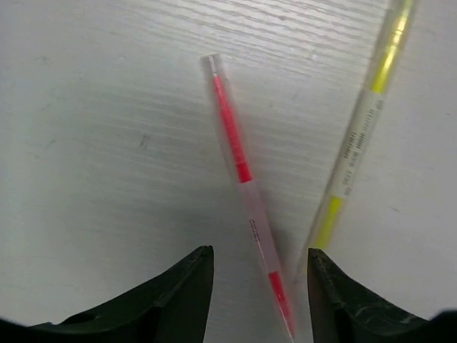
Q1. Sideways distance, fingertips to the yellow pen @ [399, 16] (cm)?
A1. right 5.8 cm

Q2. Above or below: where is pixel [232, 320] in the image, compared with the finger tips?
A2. below

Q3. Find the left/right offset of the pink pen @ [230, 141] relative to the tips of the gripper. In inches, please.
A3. left 0.5 in

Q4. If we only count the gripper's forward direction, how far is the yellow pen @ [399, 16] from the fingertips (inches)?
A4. 3.0 in

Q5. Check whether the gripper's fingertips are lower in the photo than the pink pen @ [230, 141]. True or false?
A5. true

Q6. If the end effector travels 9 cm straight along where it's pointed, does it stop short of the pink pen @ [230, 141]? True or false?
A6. false

